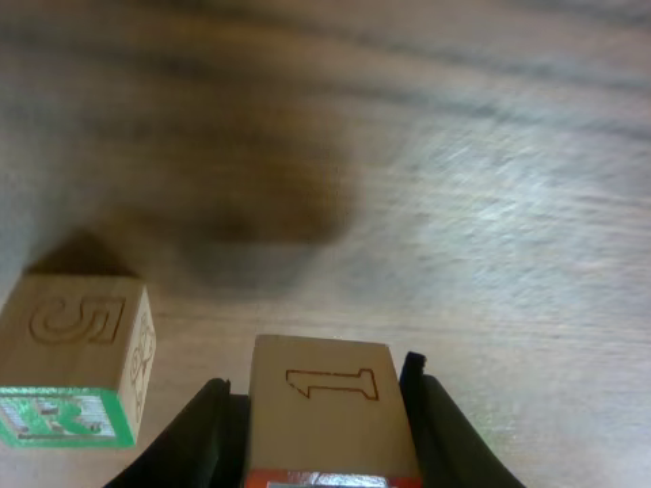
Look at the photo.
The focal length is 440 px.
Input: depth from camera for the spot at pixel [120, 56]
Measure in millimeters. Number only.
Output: 72
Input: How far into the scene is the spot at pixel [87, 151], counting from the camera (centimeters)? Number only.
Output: 8.4
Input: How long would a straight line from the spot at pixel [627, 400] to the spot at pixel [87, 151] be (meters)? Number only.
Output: 0.210
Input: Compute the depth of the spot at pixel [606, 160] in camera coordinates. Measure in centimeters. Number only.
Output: 9.8
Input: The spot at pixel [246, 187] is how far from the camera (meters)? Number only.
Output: 0.093
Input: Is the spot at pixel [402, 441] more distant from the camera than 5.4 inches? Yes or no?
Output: no
